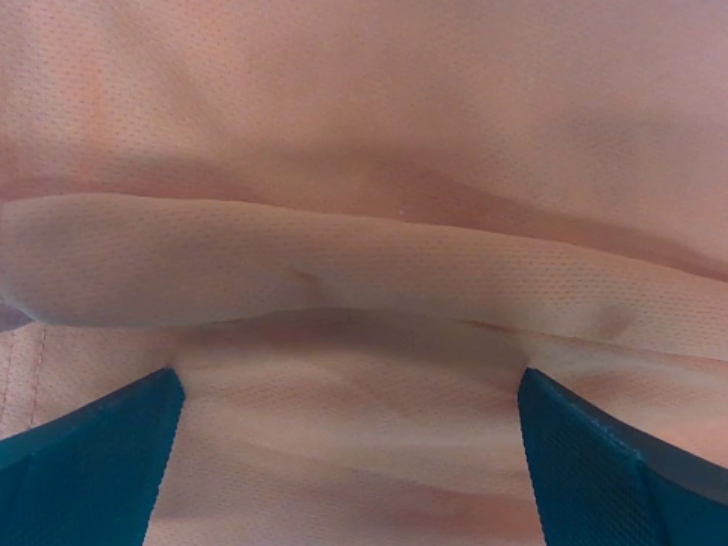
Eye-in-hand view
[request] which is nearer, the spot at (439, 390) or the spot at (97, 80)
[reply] The spot at (97, 80)
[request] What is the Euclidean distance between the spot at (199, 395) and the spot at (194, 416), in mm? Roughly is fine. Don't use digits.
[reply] Seven millimetres
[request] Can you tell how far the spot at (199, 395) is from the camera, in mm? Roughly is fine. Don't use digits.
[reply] One hundred fifty-two millimetres
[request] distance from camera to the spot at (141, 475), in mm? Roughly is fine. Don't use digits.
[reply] One hundred twenty millimetres
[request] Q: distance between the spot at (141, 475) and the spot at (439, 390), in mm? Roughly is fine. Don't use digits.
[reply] Seventy-six millimetres
